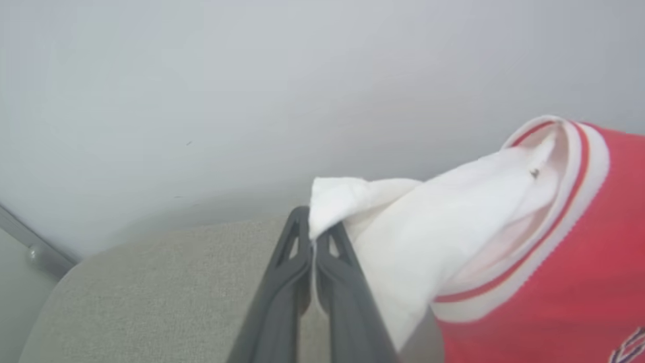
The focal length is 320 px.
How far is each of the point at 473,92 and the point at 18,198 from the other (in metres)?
0.76

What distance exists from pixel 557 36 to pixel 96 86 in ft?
1.95

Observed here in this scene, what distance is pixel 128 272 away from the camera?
39.4 centimetres

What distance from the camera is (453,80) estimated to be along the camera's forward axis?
435 mm

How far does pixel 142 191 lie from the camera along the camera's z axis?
55.2 cm

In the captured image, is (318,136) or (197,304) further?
(318,136)

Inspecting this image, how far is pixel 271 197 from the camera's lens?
1.881ft

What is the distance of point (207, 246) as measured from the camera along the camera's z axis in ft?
1.36

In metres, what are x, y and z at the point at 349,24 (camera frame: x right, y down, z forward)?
(0.032, -0.185, 0.383)

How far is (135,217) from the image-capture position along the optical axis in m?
0.60

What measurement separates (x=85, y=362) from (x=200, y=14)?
0.39 m

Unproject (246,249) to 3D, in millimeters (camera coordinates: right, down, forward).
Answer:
(-96, 86, 407)

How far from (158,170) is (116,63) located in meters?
0.18

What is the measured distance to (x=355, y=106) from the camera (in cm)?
45.7

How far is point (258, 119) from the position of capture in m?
0.47

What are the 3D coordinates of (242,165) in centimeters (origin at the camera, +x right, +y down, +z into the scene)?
(-12.9, -2.4, 52.2)

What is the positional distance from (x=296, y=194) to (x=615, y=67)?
1.666 ft

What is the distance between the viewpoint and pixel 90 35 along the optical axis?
0.38 metres

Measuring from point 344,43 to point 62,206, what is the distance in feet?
1.83

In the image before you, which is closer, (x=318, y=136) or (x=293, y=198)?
(x=318, y=136)

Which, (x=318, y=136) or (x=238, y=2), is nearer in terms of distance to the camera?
(x=238, y=2)
